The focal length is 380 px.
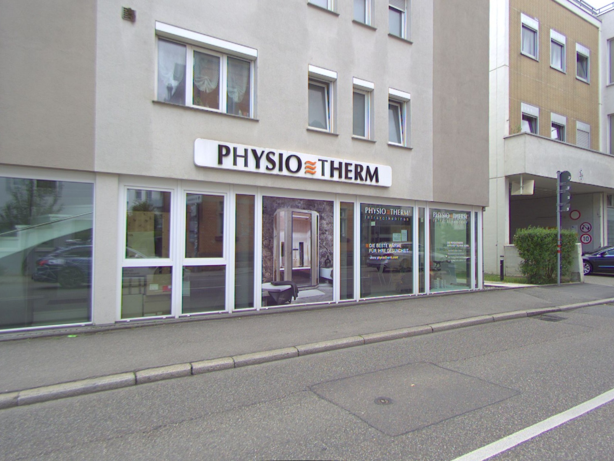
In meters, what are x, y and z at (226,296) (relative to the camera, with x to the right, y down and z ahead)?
(-1.65, 1.28, 7.68)

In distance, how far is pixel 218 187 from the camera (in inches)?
302

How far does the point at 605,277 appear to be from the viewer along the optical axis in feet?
49.0

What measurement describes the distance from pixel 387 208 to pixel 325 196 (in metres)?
1.90

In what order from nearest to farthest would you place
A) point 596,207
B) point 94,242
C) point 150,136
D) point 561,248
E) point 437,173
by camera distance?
point 94,242 → point 150,136 → point 437,173 → point 561,248 → point 596,207

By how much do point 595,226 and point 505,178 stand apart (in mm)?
8487

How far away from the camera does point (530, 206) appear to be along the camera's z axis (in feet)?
78.0

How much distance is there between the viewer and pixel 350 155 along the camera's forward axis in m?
9.12

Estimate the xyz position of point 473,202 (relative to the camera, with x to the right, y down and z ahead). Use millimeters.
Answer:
(5141, -833, 11689)

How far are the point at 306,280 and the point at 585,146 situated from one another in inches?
773

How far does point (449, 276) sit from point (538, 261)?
12.4 ft

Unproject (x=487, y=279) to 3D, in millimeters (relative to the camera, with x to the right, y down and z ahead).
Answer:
(6314, 1637, 13270)

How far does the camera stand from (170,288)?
7.09 metres

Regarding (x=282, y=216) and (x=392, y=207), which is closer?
(x=282, y=216)

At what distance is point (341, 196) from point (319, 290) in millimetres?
2255

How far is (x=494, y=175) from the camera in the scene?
655 inches

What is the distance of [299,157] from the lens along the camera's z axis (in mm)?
8311

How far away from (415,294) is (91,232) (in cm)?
731

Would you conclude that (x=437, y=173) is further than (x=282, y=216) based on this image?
Yes

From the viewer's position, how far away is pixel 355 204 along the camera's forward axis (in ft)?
30.9

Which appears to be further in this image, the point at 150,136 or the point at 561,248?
the point at 561,248

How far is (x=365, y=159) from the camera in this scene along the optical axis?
30.9 feet

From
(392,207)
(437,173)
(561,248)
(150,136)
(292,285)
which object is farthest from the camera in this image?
(561,248)
